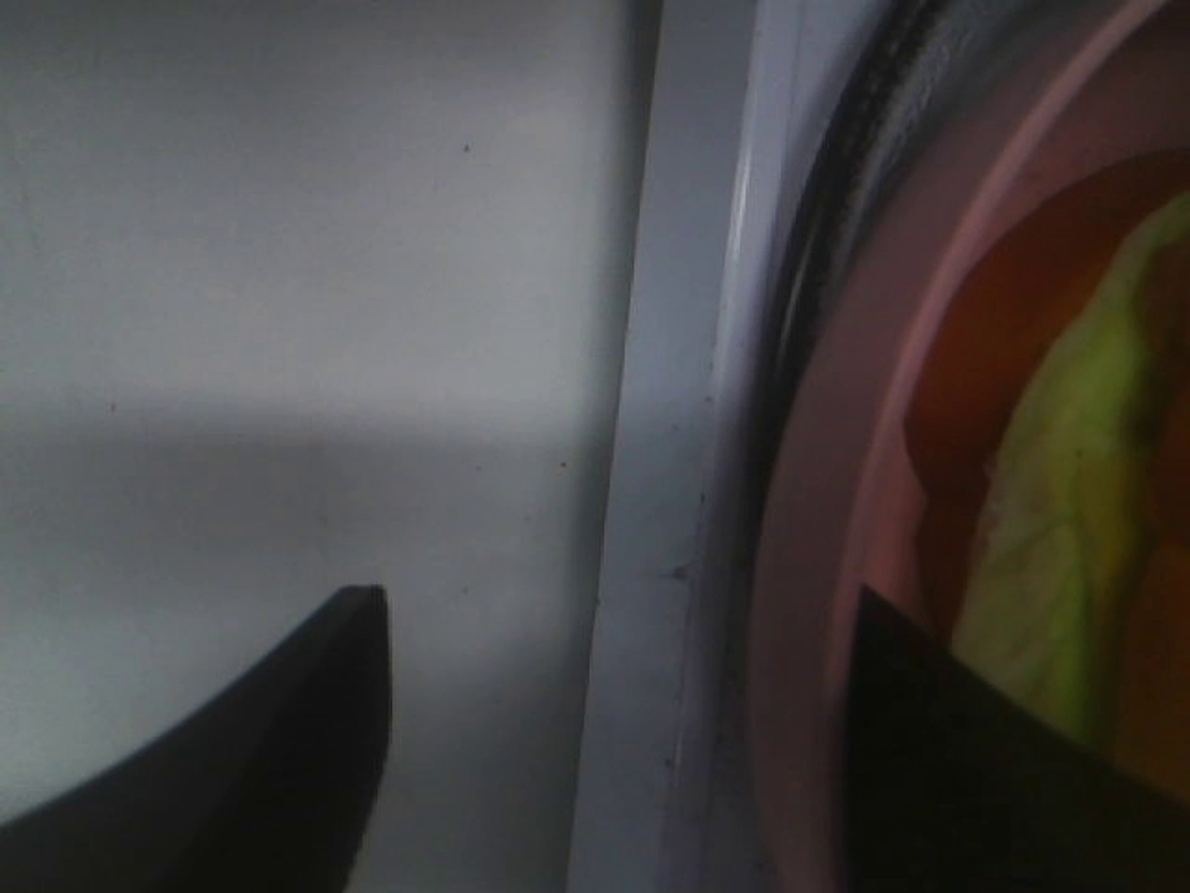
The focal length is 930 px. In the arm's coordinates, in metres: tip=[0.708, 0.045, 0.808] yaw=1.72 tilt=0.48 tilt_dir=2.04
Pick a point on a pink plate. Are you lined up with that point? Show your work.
Pink plate: pixel (832, 560)
Spot straight below the gripper: (441, 510)
Offset right in the picture ≈ 0.023 m
Offset up in the picture ≈ 0.014 m (as if seen from straight overhead; perspective puts the point's pixel below the landing spot)
Picture right, in the arm's axes = (cos(yaw), sin(yaw)) = (cos(1.72), sin(1.72)) = (-0.149, 0.989)
Picture up, in the arm's axes = (-sin(yaw), cos(yaw)) = (-0.989, -0.149)
Move = offset right × picture right + offset up × picture up = 0.023 × (-0.149, 0.989) + 0.014 × (-0.989, -0.149) = (-0.017, 0.021) m
New position = tip + move = (0.708, 0.045) + (-0.017, 0.021) = (0.691, 0.066) m
Length of the move = √((-0.017)² + 0.021²) = 0.027 m
Lined up (within 0.02 m)? 0.027 ≥ 0.02, so no
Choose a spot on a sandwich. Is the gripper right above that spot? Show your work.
Sandwich: pixel (1064, 560)
Spot straight below the gripper: (441, 510)
Offset right in the picture ≈ 0.068 m
Offset up in the picture ≈ 0.007 m (as if seen from straight overhead; perspective puts the point's pixel below the landing spot)
Picture right, in the arm's axes = (cos(yaw), sin(yaw)) = (cos(1.72), sin(1.72)) = (-0.149, 0.989)
Picture up, in the arm's axes = (-sin(yaw), cos(yaw)) = (-0.989, -0.149)
Move = offset right × picture right + offset up × picture up = 0.068 × (-0.149, 0.989) + 0.007 × (-0.989, -0.149) = (-0.017, 0.066) m
New position = tip + move = (0.708, 0.045) + (-0.017, 0.066) = (0.691, 0.111) m
Length of the move = √((-0.017)² + 0.066²) = 0.068 m
Lined up (within 0.02 m)? 0.068 ≥ 0.02, so no
